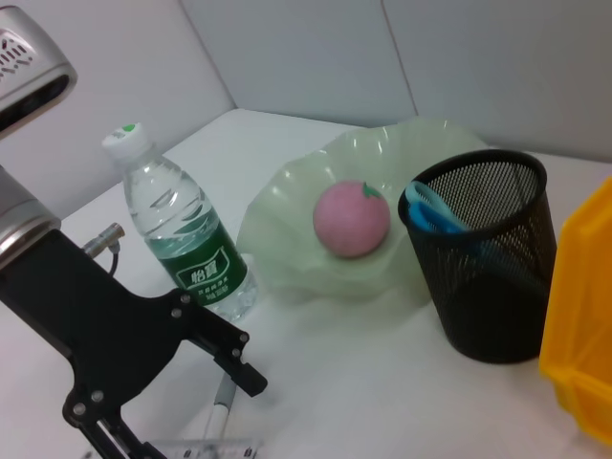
1. Which is at less depth: the pale green fruit plate or the pink peach?
(A) the pale green fruit plate (B) the pink peach
B
2. The bottle length?
(A) 96 millimeters (B) 613 millimeters (C) 331 millimeters (D) 179 millimeters
D
3. Width across the bottle, please.
(A) 59 millimeters (B) 28 millimeters (C) 124 millimeters (D) 13 millimeters
A
4. Judging by the image, how wide do you think the pink peach is?
(A) 19 millimeters (B) 35 millimeters (C) 114 millimeters (D) 63 millimeters
D
